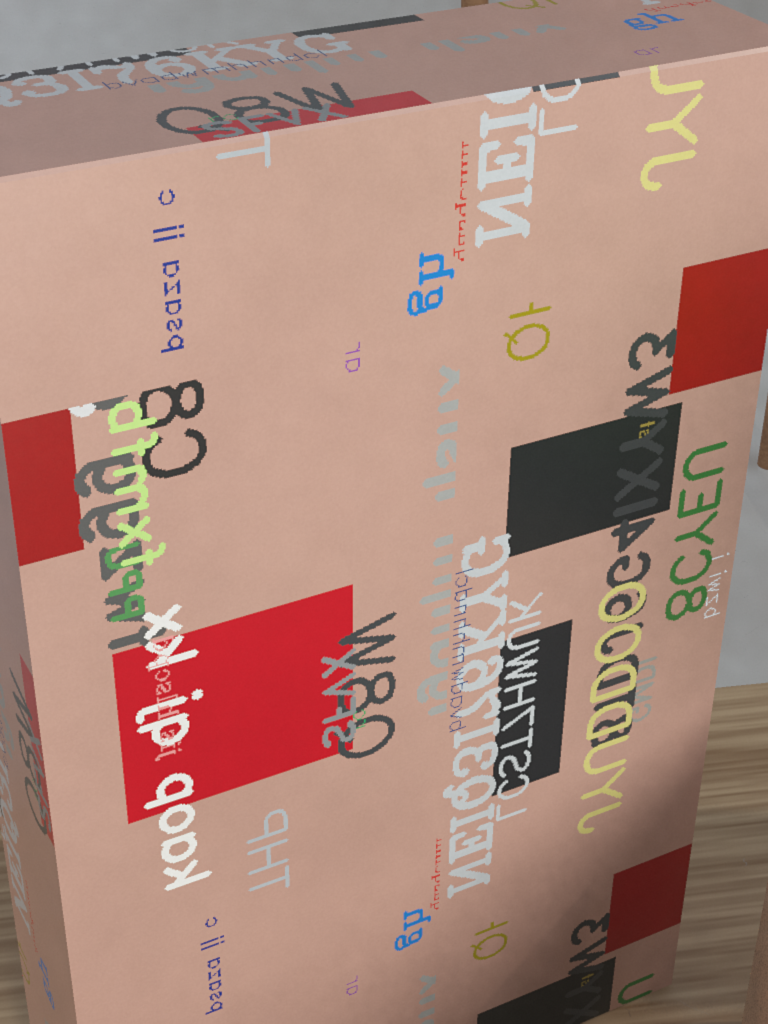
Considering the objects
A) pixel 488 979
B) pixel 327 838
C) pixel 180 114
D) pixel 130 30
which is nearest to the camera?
pixel 180 114

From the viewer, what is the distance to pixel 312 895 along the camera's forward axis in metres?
0.428

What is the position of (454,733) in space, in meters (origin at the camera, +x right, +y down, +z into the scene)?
(0.017, 0.055, 0.423)

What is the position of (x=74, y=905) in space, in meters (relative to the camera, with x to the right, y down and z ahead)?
(-0.071, 0.090, 0.391)

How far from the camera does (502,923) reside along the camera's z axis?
47.1 cm

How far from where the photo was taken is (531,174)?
35.1cm

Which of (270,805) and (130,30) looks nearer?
(270,805)

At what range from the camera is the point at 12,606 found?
1.163 feet

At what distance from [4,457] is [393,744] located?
5.29 inches

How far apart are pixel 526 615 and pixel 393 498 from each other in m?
0.058

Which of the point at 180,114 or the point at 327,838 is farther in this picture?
the point at 327,838

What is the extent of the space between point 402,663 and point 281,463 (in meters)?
0.070

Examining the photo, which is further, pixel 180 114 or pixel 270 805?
pixel 270 805

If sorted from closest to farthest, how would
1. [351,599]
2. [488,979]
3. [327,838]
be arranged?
[351,599]
[327,838]
[488,979]

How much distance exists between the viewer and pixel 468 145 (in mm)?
340

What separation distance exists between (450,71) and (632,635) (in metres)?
0.159

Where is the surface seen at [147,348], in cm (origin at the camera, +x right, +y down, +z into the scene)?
(-4.5, -3.1, 32.8)

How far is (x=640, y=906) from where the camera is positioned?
49.8cm

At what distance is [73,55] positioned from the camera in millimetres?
3353

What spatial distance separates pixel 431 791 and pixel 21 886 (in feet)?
0.352

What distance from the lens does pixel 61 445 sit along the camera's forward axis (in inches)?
12.96

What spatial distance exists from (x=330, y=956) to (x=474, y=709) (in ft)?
0.257

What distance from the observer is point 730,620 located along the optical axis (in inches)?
70.73
